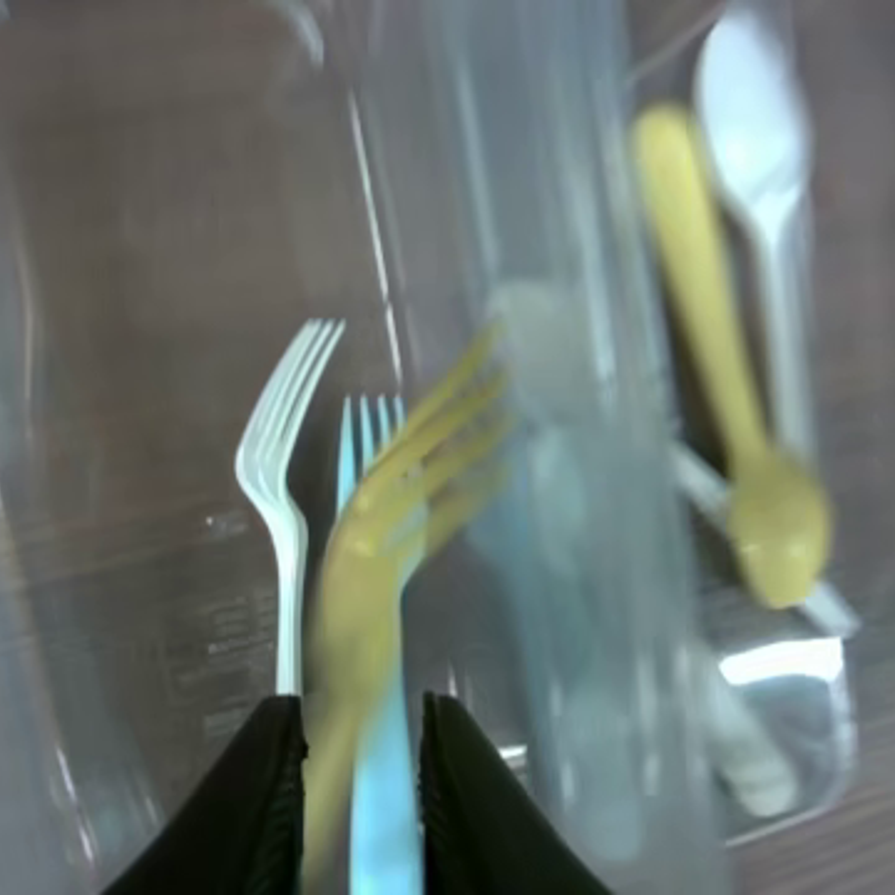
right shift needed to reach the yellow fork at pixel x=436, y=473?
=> Yes.
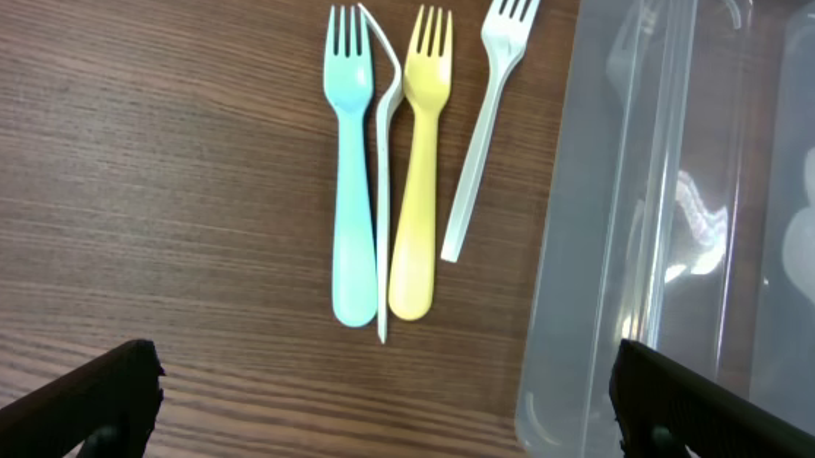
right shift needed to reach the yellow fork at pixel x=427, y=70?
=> Yes.
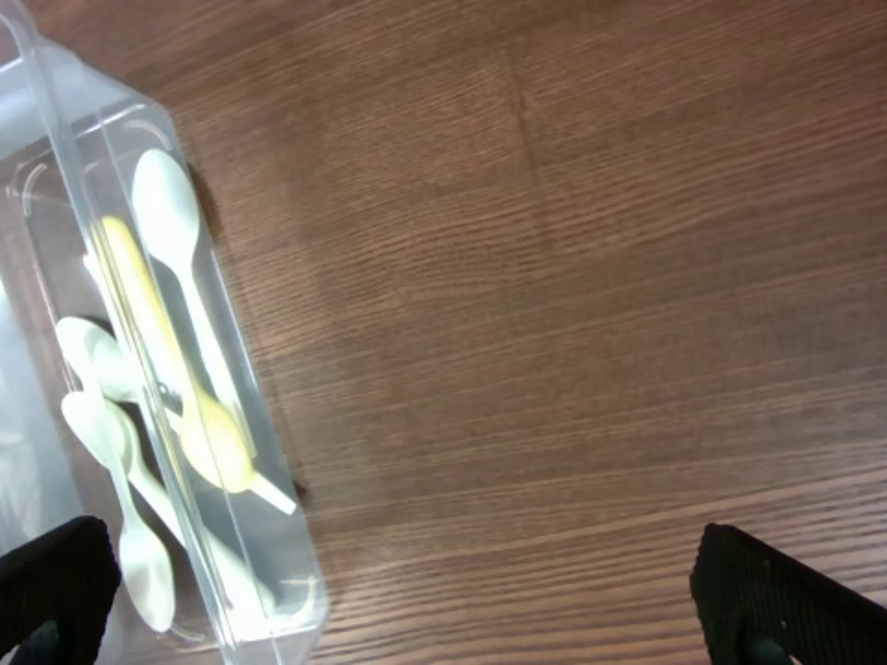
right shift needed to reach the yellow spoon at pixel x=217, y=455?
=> No.
